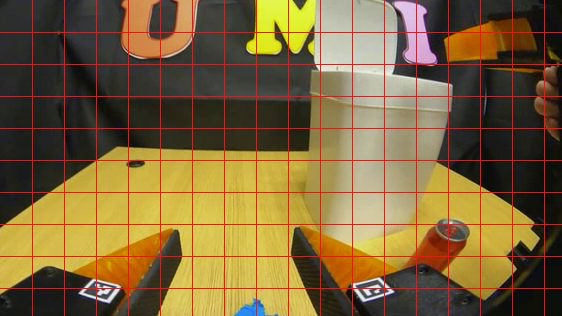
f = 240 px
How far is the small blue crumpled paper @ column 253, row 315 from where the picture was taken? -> I'd estimate 19.2 centimeters.
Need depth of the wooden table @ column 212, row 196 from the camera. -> Estimated at 43.7 centimeters.
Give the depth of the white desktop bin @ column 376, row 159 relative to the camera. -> Its depth is about 27.1 centimeters.
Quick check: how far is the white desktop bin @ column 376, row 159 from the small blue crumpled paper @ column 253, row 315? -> Estimated: 23.9 centimeters.
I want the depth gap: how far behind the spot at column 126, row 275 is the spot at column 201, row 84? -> Just about 55.4 centimeters.
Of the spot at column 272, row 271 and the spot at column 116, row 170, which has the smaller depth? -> Closer: the spot at column 272, row 271
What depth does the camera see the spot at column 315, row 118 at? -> Close to 36.0 centimeters.
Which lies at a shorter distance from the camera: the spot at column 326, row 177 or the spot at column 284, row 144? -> The spot at column 326, row 177 sits closer.
